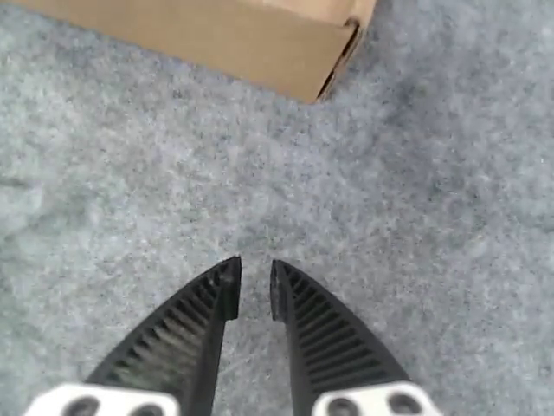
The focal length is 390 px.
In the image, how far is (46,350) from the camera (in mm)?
144

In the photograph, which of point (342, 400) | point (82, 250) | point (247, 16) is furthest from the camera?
point (82, 250)

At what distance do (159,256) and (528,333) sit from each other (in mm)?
154

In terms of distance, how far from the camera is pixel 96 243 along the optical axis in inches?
5.95

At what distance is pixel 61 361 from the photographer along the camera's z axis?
0.144m

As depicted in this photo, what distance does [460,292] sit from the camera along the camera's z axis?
0.530 feet

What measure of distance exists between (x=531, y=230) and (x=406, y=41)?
0.098 meters

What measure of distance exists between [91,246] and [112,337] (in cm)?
3.5

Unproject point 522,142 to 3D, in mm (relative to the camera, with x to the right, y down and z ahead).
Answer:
(104, -29, 172)

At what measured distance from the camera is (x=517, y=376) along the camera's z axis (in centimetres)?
16.0

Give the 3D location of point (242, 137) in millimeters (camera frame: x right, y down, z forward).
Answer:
(-18, -30, 162)

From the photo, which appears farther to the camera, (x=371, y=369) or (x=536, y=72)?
(x=536, y=72)

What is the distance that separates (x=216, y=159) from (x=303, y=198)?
0.128 ft

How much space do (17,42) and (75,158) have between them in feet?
0.173

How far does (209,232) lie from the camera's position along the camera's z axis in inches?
6.15

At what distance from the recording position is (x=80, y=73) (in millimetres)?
157

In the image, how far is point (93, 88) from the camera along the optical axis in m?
0.158

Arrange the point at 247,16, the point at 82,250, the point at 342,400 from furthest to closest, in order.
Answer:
the point at 82,250 > the point at 247,16 > the point at 342,400

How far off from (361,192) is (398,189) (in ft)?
0.053

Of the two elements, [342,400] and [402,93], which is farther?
[402,93]

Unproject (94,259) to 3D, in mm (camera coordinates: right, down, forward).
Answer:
(-73, 19, 150)

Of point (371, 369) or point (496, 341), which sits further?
point (496, 341)

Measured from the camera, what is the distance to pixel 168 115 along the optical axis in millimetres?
160
